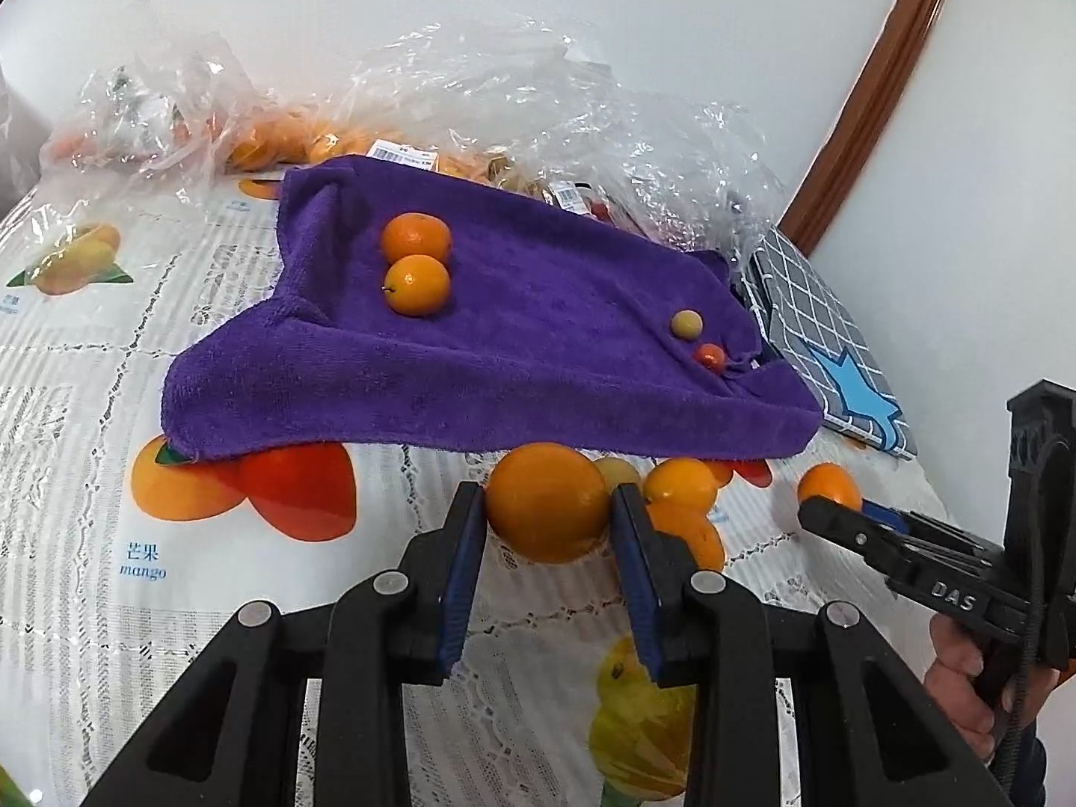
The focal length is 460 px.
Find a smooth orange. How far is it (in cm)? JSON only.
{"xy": [544, 495], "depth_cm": 11.3}
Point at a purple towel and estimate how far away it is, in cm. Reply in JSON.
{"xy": [552, 340], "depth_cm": 26.4}
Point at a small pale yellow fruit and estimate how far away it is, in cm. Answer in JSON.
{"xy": [686, 323], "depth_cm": 33.1}
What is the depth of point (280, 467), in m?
0.14
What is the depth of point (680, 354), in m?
0.31
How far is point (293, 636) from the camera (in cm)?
6.5
